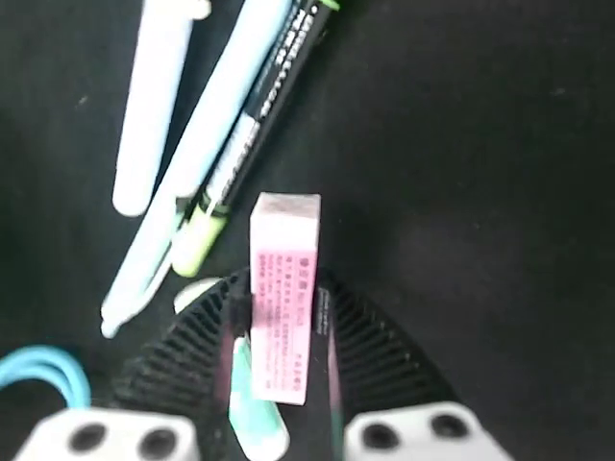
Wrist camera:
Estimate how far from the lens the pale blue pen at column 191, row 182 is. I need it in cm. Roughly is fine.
It's about 14 centimeters away.
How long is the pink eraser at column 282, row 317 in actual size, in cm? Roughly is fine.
It's 7 centimeters long.
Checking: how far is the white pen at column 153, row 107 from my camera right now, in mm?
It's about 128 millimeters away.
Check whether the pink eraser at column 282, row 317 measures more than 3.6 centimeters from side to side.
No
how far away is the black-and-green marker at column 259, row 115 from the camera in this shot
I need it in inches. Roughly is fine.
Roughly 5 inches.
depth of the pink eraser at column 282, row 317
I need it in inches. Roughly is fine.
Roughly 5 inches from the viewpoint.
